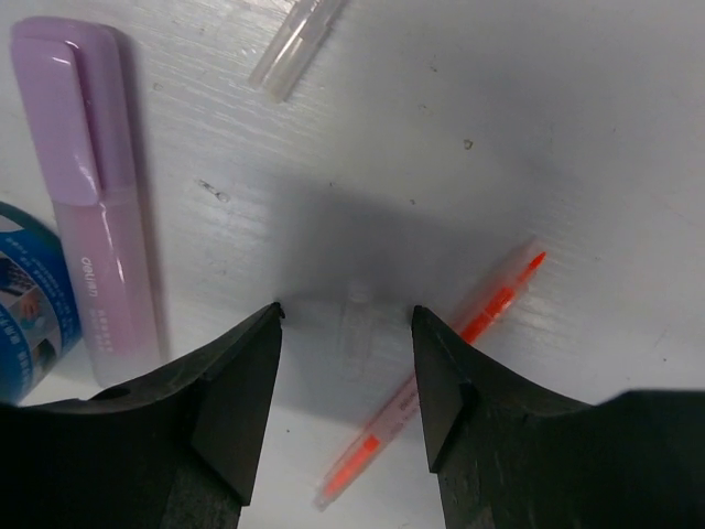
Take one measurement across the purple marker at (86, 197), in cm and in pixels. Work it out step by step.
Actual span: about 2.2 cm
Endpoints: (54, 205), (135, 186)
Span in the image = sqrt((135 - 54)^2 + (205 - 186)^2) = 83 px
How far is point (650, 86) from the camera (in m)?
0.111
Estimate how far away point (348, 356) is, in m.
0.155
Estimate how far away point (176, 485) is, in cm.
6.9
